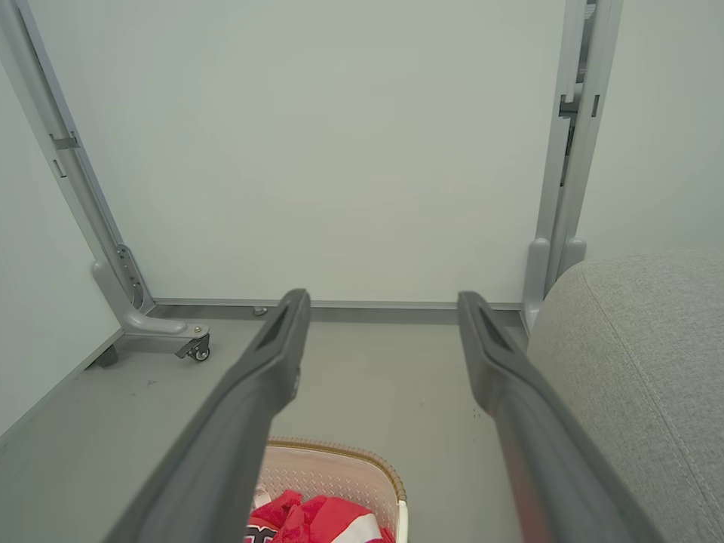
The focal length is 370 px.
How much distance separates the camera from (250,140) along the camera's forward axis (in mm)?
701

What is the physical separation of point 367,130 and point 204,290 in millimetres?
549

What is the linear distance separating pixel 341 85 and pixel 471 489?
0.67 m

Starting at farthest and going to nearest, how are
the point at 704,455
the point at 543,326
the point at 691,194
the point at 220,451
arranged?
the point at 691,194
the point at 543,326
the point at 704,455
the point at 220,451

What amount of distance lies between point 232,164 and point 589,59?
2.103 feet

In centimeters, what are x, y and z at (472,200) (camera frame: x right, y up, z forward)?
(20.9, 13.2, 69.1)

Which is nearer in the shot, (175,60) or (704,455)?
(704,455)

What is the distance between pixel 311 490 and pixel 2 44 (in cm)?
85.0

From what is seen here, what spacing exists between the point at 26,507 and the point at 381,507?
0.58 m

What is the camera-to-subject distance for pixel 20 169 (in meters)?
0.62

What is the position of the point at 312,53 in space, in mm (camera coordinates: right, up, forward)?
(-81, 362, 611)

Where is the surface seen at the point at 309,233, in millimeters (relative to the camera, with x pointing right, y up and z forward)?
(-108, 79, 779)

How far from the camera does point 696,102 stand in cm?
54.5

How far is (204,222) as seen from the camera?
2.645 ft

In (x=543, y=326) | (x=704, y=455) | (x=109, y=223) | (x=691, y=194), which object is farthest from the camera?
(x=109, y=223)

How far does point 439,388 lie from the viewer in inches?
27.41

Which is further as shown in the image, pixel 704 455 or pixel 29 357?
pixel 29 357

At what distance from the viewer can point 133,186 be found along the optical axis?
79.0 centimetres

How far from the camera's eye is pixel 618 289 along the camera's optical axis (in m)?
0.38

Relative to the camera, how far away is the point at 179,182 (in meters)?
0.77

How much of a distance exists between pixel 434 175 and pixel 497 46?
223 millimetres

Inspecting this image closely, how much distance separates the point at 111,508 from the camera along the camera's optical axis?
55.9 centimetres

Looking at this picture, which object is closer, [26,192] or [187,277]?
[26,192]
